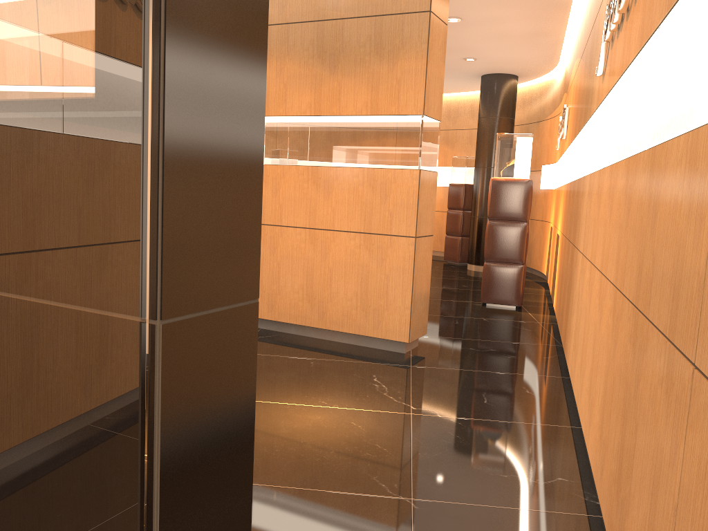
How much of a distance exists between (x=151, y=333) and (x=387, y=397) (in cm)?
256

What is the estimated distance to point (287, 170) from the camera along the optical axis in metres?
5.16

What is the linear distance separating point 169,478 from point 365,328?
137 inches

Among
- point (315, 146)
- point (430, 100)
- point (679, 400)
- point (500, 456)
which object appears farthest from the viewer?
point (315, 146)

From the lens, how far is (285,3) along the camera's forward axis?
503cm

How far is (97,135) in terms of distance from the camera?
121cm

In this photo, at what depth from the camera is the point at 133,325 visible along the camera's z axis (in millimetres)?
1378

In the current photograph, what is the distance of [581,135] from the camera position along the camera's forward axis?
16.2 ft

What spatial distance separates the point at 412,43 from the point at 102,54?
3.71 meters

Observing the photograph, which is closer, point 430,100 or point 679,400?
point 679,400

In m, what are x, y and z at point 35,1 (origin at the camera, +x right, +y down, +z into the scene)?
(-0.54, -0.45, 1.04)

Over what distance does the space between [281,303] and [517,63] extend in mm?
6130

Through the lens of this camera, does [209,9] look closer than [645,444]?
Yes

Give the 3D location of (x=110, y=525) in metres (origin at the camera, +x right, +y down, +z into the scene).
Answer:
(-0.54, 0.58, 1.36)

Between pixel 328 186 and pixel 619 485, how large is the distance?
11.3 feet

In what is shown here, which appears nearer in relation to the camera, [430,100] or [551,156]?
[430,100]

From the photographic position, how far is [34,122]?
1.06m

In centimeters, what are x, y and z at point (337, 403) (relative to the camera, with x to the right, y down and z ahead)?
(-10, 82, 366)

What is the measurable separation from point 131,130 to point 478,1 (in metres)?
5.98

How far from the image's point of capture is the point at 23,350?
1.08 meters

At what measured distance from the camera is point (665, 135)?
178cm

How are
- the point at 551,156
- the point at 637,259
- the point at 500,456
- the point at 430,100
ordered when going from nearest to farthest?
1. the point at 637,259
2. the point at 500,456
3. the point at 430,100
4. the point at 551,156

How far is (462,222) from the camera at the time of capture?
37.1 ft
